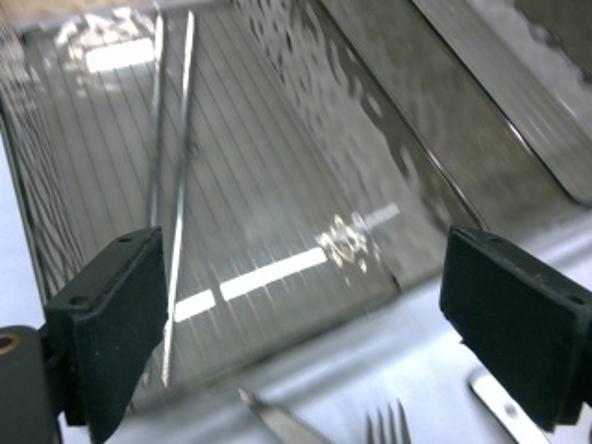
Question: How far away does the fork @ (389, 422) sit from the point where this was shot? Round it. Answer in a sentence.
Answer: In this image, the depth of the fork @ (389, 422) is roughly 0.19 meters.

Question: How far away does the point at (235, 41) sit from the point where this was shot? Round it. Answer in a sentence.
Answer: In this image, the depth of the point at (235, 41) is roughly 0.28 meters.

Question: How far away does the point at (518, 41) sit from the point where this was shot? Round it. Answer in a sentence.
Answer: In this image, the depth of the point at (518, 41) is roughly 0.33 meters.

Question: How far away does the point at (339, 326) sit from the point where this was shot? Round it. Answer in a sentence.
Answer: In this image, the depth of the point at (339, 326) is roughly 0.21 meters.

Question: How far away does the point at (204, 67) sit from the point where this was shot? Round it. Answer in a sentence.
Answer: In this image, the depth of the point at (204, 67) is roughly 0.27 meters.

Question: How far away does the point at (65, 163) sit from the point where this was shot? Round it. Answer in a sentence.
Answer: In this image, the depth of the point at (65, 163) is roughly 0.22 meters.

